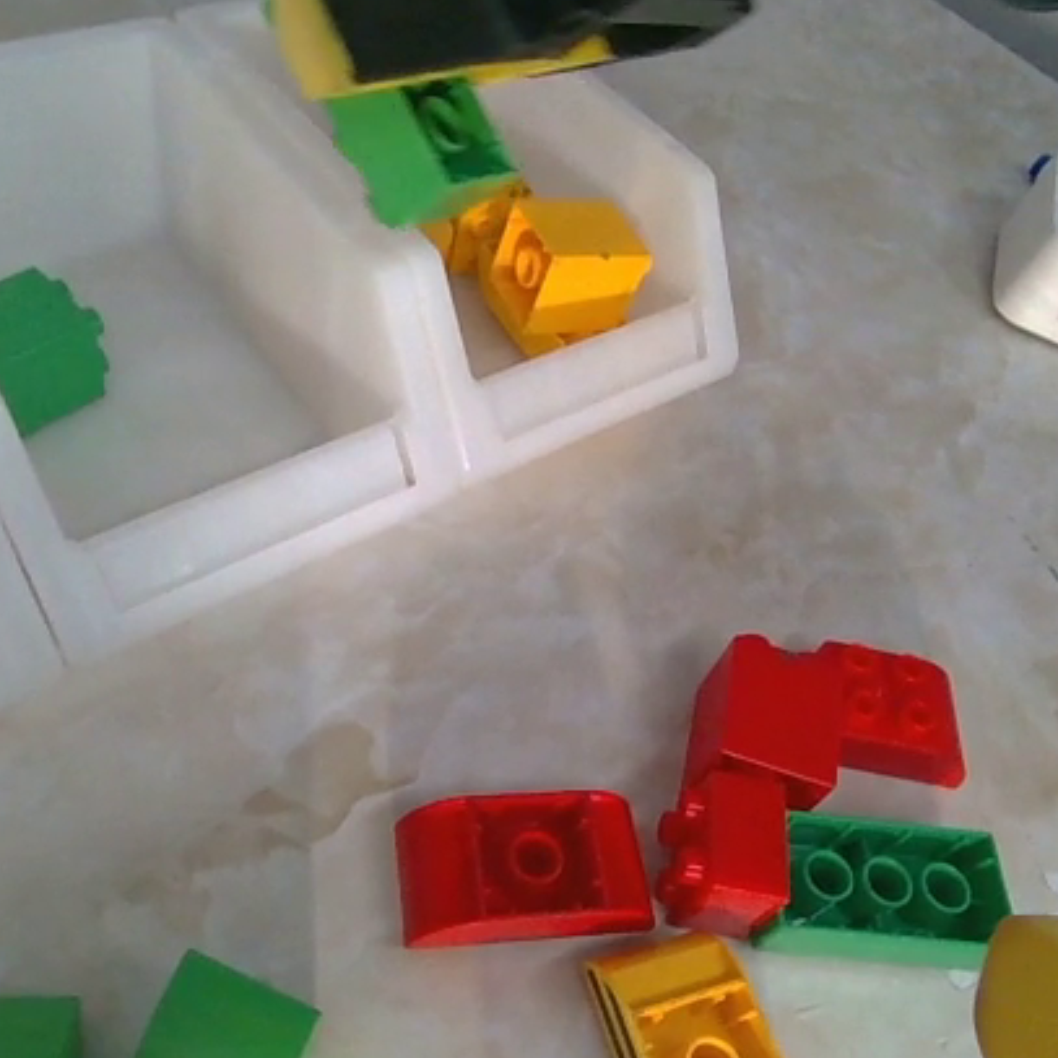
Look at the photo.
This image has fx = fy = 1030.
Someone sees this photo directly on a screen. Which half, right or left, should they look at to find the green brick at column 890, row 892? Answer in JSON.
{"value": "right"}

If the camera had to dodge the green brick at column 890, row 892, which way should it dodge, right or left? Answer in JSON.
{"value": "left"}

